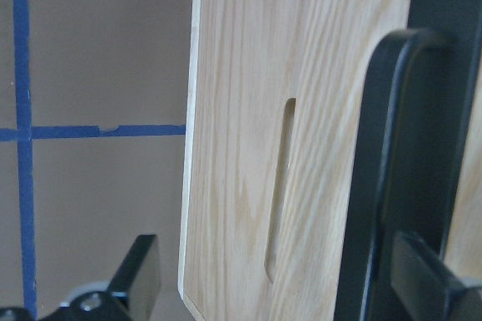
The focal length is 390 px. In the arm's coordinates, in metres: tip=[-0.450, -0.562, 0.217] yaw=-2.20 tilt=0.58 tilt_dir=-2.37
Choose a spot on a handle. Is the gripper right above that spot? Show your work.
Handle: at (374, 200)
Going straight down, the gripper lands at: (126, 132)
Gap right in the image ≈ 0.017 m
Gap up in the image ≈ 0.027 m (measured in the arm's xy plane; from this camera angle, the point appears below the landing spot)
Image right, in the arm's axes = (cos(yaw), sin(yaw)) = (cos(-2.20), sin(-2.20)) = (-0.589, -0.808)
Image up, in the arm's axes = (-sin(yaw), cos(yaw)) = (0.808, -0.589)
Move = gap right × image right + gap up × image up = 0.017 × (-0.589, -0.808) + 0.027 × (0.808, -0.589) = (0.012, -0.030) m
New position = tip + move = (-0.450, -0.562) + (0.012, -0.030) = (-0.438, -0.592) m
Length of the move = √(0.012² + (-0.030)²) = 0.032 m
Lined up (within 0.02 m)? 0.032 ≥ 0.02, so no
